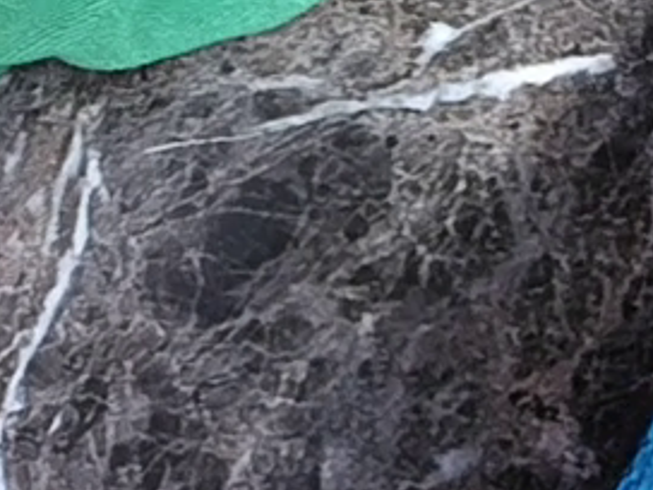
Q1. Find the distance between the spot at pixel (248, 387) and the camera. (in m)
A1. Somewhere near 0.194 metres.

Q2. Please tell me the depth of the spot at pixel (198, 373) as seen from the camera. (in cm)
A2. Estimated at 19.8 centimetres.

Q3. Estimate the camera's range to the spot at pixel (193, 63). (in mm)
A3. Roughly 207 millimetres from the viewpoint.

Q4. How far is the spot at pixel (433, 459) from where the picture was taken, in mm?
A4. The spot at pixel (433, 459) sits about 181 millimetres away.

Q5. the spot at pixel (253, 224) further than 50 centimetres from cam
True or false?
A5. false

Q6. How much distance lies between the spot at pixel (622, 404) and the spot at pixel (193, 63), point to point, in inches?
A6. I get 5.3 inches.

